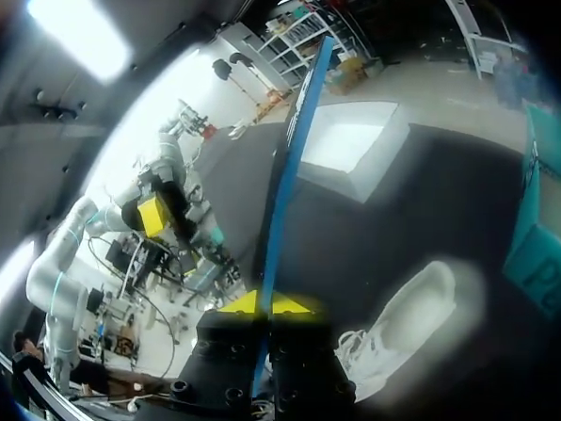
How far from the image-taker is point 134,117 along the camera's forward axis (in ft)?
10.12

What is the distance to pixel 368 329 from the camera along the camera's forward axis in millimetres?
277

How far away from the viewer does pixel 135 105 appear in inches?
118.00

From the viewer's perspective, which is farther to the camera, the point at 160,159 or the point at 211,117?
the point at 211,117

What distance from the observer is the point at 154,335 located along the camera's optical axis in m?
2.17

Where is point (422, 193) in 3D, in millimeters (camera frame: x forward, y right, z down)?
(350, 308, -40)

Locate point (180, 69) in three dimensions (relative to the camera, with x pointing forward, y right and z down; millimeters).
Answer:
(3179, -2143, -3194)

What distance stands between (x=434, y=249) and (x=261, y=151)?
992 millimetres

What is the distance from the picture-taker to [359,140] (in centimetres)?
43.4

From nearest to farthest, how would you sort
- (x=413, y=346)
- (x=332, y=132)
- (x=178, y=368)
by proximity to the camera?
(x=413, y=346) < (x=332, y=132) < (x=178, y=368)

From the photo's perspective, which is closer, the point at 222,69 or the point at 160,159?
the point at 160,159

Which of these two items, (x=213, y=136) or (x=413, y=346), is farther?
(x=213, y=136)

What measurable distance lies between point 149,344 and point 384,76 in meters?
5.70

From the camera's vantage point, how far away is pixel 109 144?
9.792 feet

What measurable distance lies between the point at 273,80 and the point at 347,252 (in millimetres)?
5071

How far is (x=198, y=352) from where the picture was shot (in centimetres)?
5.9

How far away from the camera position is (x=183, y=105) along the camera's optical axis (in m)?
1.28

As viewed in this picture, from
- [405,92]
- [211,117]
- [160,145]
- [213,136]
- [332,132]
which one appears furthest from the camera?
[211,117]

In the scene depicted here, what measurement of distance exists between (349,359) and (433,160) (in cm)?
45.1

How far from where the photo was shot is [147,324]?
5.069ft

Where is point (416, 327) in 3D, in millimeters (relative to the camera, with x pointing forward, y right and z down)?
(192, 193, 157)

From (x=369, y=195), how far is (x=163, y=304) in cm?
325.9

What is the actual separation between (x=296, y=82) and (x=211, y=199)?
4647 mm
